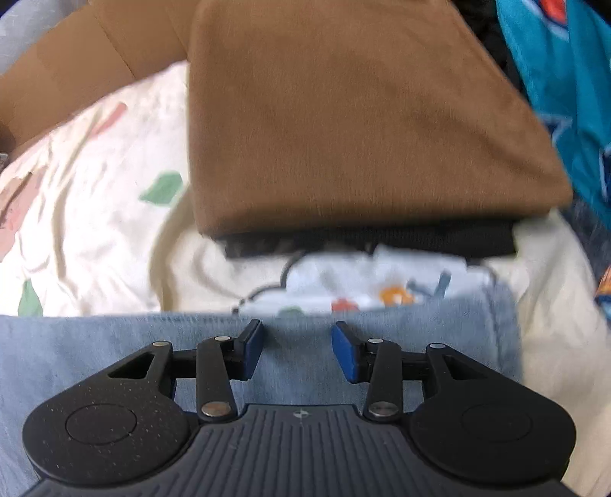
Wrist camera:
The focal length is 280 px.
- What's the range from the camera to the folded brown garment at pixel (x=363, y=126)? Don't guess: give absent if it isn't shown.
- 143mm.
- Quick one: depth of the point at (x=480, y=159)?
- 142mm.
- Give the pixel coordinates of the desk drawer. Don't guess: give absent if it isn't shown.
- absent
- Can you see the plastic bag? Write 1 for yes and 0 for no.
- 0
